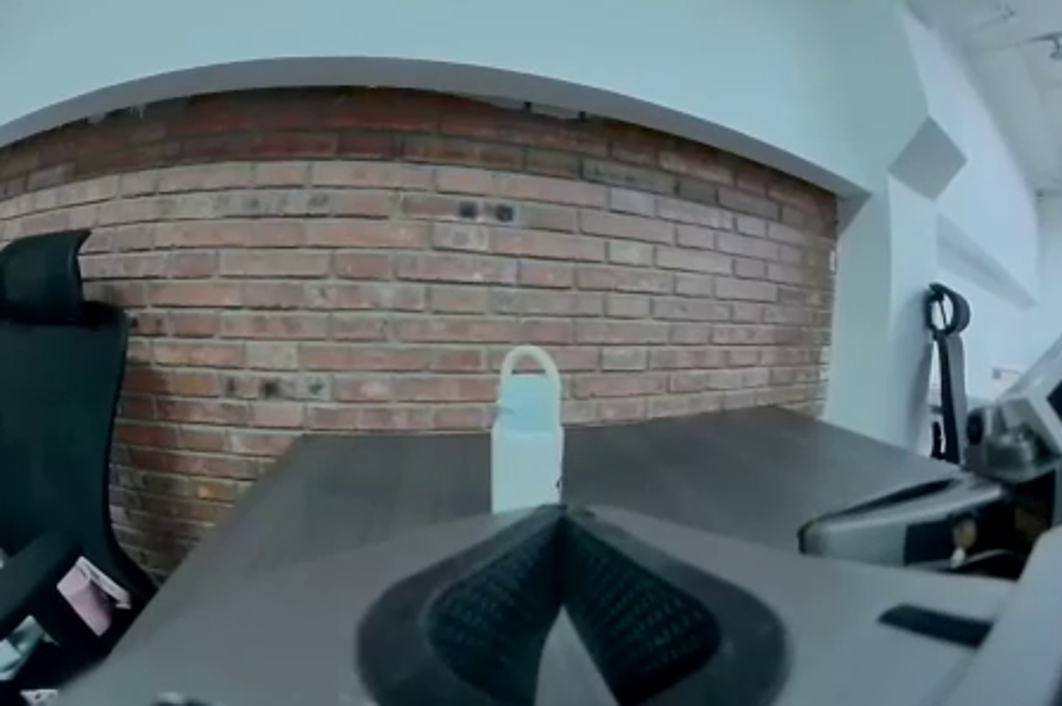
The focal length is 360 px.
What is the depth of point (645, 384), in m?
0.819
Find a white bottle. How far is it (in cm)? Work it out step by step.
Location: (527, 422)
Endpoints: (494, 428), (560, 428)
Span in pixels = 560 - 494 = 66 px
True span ~ 7.6 cm
Depth = focal length * true span / span in pixels = 360 * 7.6 / 66 = 41.5 cm
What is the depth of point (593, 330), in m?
0.768
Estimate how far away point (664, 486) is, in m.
0.520
